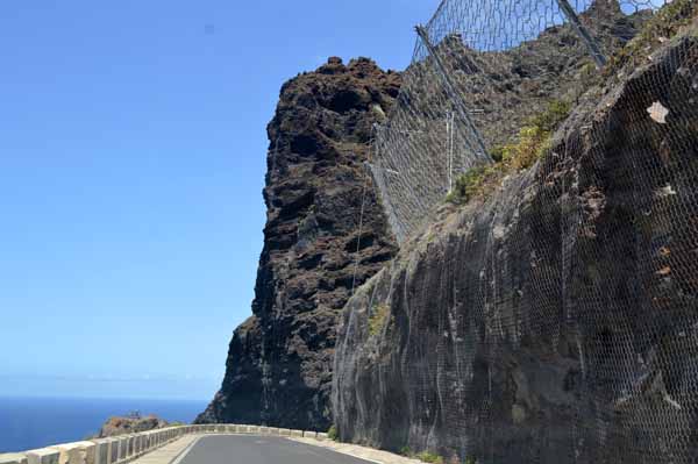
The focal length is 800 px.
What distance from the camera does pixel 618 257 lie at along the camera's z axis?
11.1 metres

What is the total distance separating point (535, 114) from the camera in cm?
2039

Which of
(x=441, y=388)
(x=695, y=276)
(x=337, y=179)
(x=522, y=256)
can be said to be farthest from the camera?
(x=337, y=179)

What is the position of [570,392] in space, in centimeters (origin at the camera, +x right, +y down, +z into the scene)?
(349, 253, 1255)

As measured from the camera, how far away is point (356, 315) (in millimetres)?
32250

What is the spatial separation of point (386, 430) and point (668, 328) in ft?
53.5

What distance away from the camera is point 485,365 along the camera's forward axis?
16.2 meters

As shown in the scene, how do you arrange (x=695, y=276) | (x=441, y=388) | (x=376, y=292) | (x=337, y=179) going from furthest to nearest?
(x=337, y=179) > (x=376, y=292) > (x=441, y=388) > (x=695, y=276)

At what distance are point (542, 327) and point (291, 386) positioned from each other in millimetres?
49848

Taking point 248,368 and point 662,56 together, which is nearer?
point 662,56

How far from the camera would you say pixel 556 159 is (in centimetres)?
1326

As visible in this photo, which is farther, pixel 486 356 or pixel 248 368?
pixel 248 368

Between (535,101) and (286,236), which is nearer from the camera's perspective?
(535,101)

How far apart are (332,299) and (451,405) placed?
4467cm

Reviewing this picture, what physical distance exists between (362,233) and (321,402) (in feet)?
44.7

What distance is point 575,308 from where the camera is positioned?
11922 mm

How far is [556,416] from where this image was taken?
508 inches

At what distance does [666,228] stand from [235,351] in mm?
64471

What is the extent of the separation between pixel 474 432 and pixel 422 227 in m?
11.4

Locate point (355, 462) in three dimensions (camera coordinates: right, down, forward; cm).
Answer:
(16, 585, 2027)

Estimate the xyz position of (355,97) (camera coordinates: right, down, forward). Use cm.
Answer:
(58, -1228, 7256)

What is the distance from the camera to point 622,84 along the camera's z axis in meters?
11.5

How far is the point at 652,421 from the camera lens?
977 centimetres
